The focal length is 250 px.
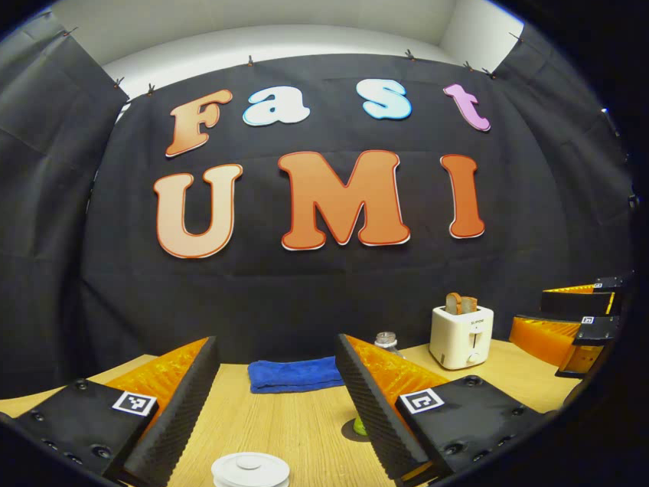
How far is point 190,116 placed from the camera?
75.1 cm

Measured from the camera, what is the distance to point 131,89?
777mm

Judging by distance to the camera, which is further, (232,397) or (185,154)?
(185,154)

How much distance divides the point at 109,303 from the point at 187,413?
886 mm

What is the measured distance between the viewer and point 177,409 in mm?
58

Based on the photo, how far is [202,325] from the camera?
25.23 inches

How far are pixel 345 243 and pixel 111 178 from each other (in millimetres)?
922

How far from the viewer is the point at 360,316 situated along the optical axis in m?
0.69

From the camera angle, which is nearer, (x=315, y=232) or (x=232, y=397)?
(x=232, y=397)

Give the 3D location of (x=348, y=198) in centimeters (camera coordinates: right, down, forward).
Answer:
(7.5, -15.0, 72.3)

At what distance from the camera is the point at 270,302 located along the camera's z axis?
0.67 meters

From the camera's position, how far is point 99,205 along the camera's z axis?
2.038 ft

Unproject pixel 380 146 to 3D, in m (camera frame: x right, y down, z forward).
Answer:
(0.204, -0.362, 0.756)

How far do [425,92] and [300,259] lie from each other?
954 millimetres

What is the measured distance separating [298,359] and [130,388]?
0.68 metres

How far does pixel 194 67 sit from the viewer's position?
2.740 feet

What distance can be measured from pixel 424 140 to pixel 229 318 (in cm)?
94.1

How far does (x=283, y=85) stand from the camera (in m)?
0.79

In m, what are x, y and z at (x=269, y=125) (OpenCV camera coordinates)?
(-0.175, -0.471, 0.756)

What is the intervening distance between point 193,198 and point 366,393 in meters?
0.79
